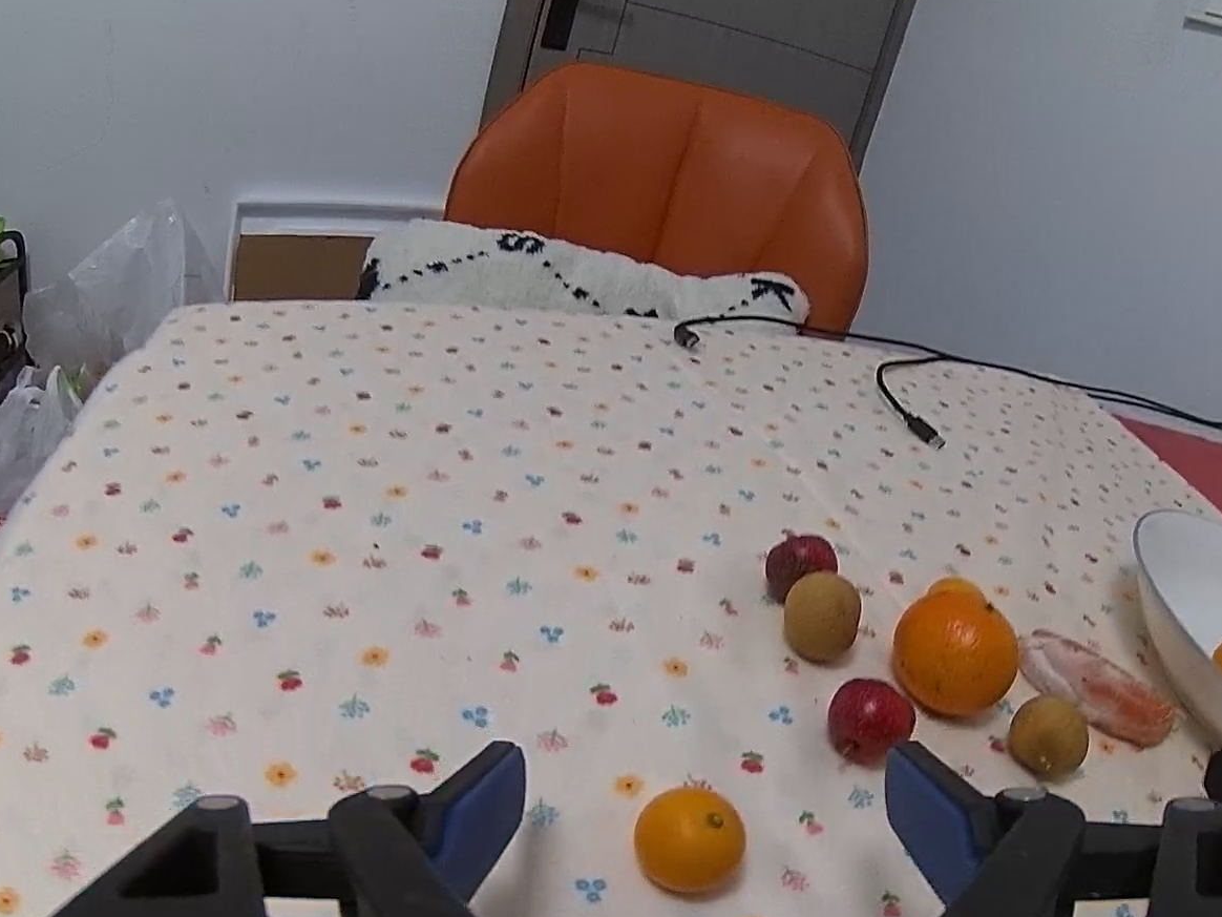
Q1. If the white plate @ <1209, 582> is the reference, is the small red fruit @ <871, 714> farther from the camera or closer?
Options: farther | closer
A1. closer

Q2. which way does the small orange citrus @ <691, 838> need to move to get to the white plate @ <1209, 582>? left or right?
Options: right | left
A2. right

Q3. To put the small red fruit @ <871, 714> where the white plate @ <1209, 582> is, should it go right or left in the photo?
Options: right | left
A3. right

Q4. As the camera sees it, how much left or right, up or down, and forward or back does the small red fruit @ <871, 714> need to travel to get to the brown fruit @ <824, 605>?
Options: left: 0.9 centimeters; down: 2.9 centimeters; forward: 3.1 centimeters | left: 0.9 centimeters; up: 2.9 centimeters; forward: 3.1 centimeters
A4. left: 0.9 centimeters; up: 2.9 centimeters; forward: 3.1 centimeters

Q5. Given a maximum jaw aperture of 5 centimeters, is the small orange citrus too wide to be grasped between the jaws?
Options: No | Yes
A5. No

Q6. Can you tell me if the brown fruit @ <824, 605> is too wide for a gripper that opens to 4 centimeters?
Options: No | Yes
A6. No

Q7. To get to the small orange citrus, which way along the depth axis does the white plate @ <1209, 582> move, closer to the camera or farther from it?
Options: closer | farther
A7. closer

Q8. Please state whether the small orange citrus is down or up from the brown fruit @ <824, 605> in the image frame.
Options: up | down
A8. down

